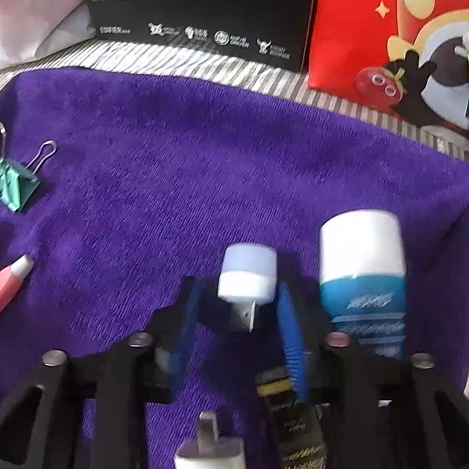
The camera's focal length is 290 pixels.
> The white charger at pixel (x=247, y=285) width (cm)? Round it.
My estimate is 2 cm.
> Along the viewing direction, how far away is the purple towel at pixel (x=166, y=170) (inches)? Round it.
6 in or so.
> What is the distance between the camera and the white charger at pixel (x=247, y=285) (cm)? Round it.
Estimated at 11 cm.
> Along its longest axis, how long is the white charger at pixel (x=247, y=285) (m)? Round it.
About 0.04 m, I think.
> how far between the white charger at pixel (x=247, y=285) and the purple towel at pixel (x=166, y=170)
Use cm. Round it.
~8 cm
